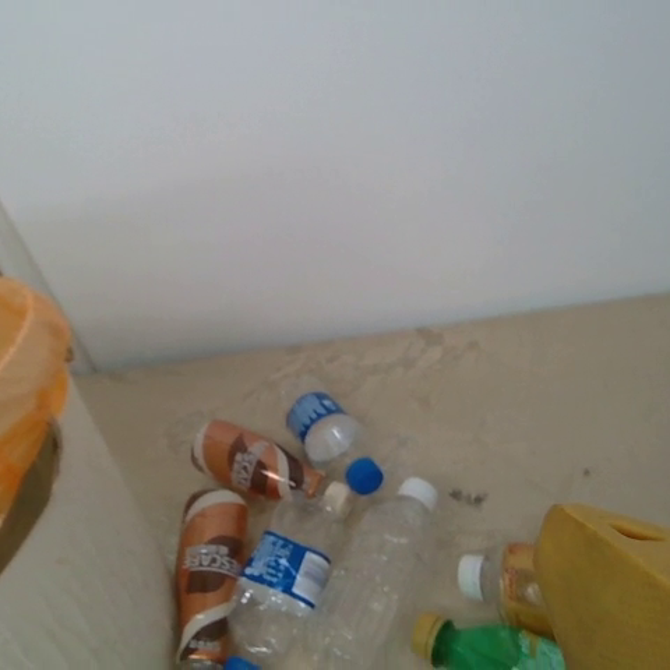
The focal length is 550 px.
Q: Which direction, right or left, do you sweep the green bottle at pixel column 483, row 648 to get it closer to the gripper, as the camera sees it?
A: Left.
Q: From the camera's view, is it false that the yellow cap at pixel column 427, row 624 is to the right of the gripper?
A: No.
